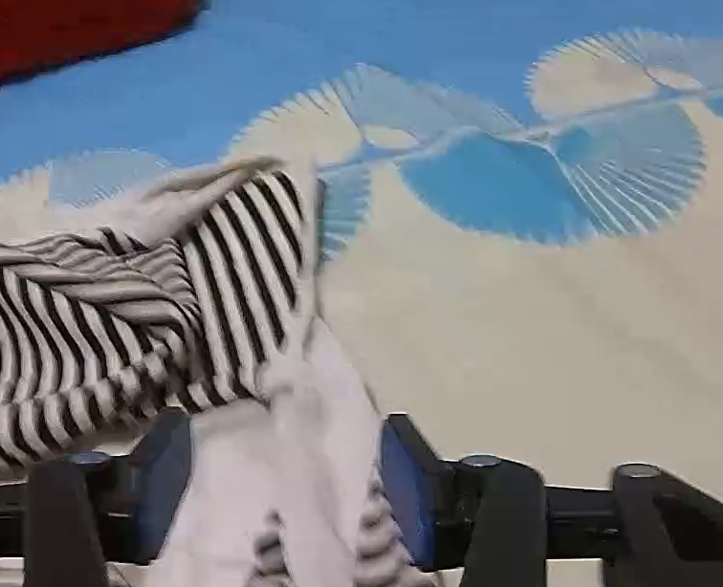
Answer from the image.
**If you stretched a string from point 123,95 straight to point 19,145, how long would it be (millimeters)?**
141 mm

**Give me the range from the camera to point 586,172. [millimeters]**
545 mm

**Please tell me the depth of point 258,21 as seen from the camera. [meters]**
0.907 m

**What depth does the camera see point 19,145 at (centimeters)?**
76.1 cm

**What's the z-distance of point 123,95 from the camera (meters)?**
0.807 m

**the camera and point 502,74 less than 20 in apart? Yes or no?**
no

